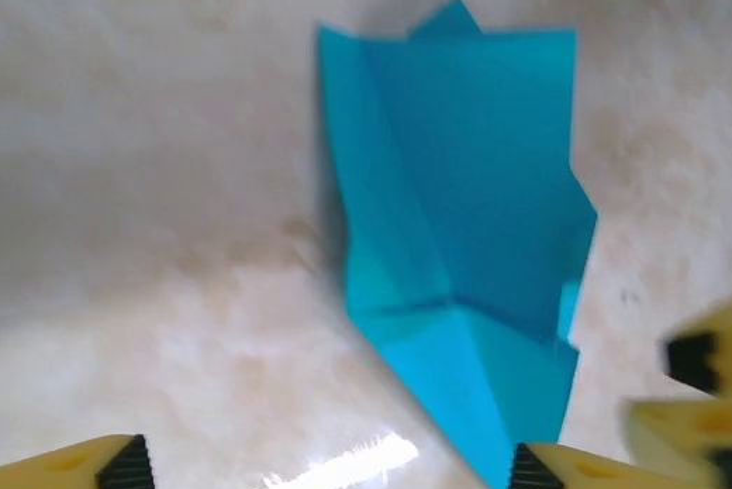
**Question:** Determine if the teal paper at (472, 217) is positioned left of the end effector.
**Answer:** No.

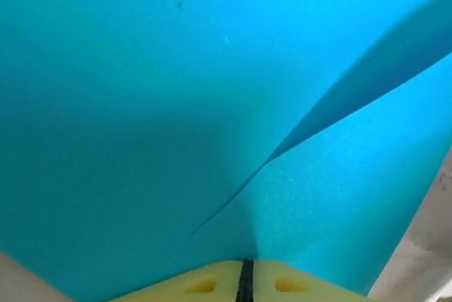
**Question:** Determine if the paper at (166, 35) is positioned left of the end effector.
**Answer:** Yes.

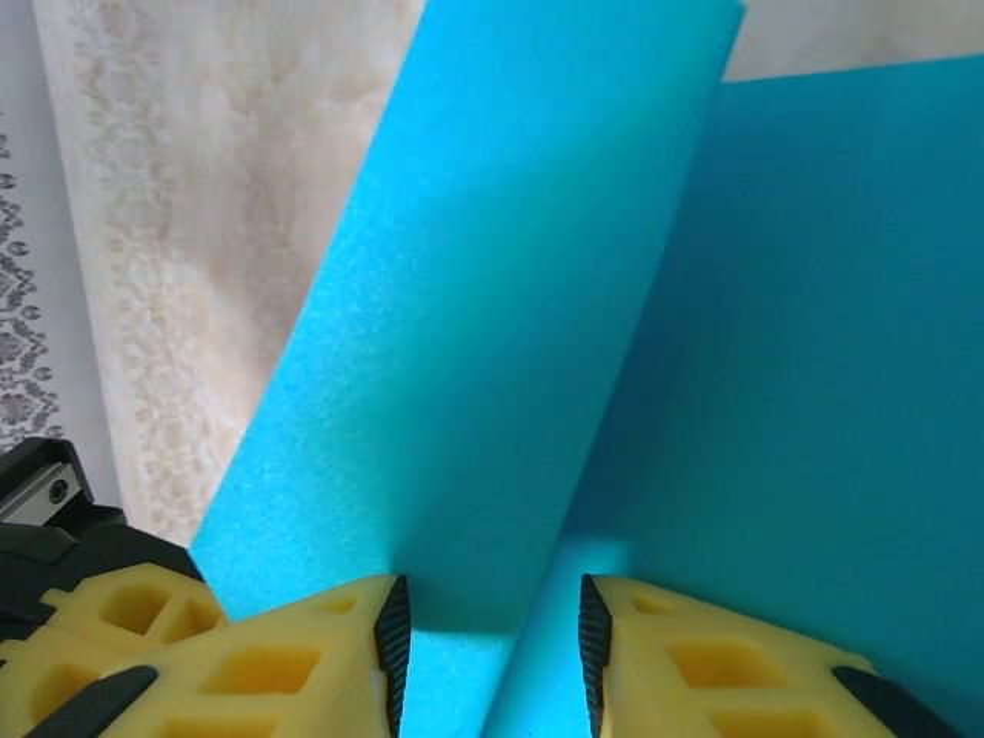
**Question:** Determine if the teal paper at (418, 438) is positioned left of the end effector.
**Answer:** Yes.

